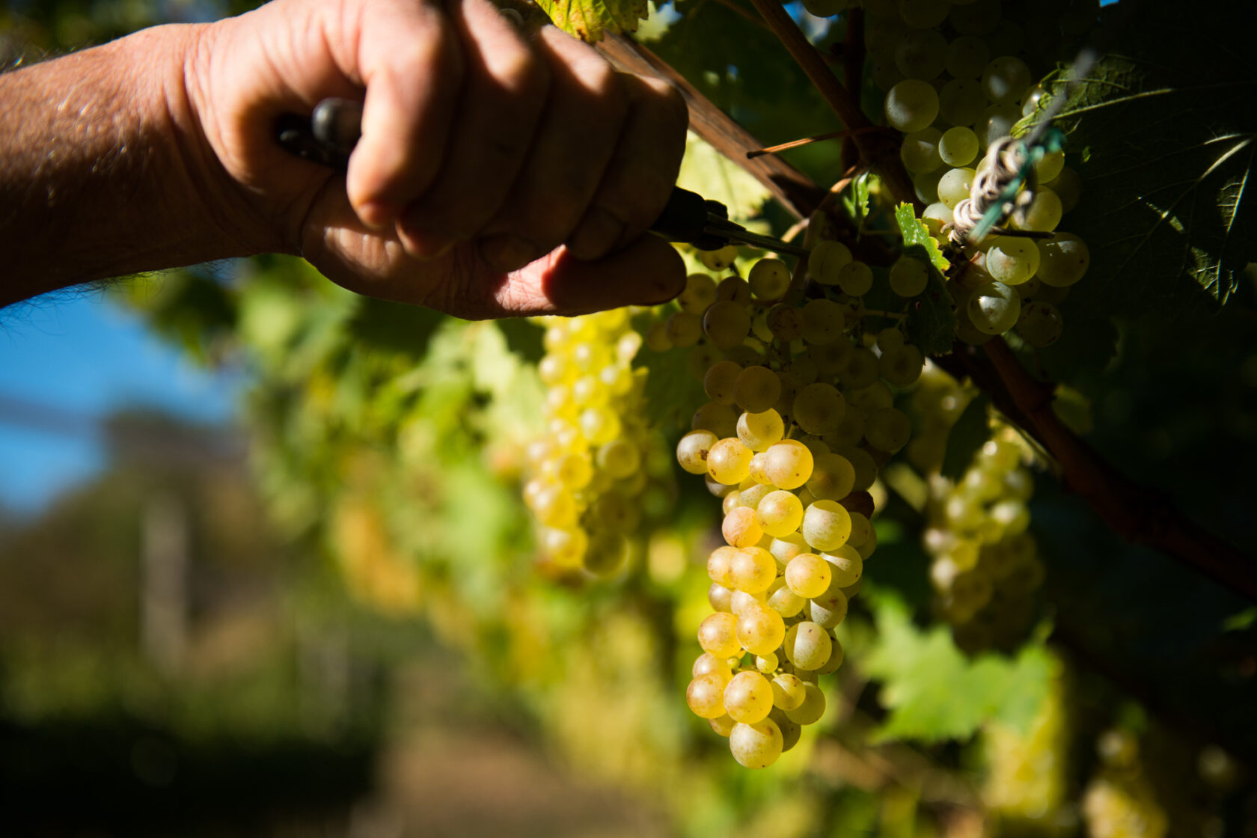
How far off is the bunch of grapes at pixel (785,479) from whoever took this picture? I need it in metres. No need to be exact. roughly 0.33 metres
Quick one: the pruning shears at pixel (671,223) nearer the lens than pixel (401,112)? no
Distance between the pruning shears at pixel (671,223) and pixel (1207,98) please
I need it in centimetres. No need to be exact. roughly 17 centimetres
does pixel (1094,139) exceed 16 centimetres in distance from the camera yes
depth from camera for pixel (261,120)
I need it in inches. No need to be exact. roughly 13 inches
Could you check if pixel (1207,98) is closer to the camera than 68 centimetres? yes
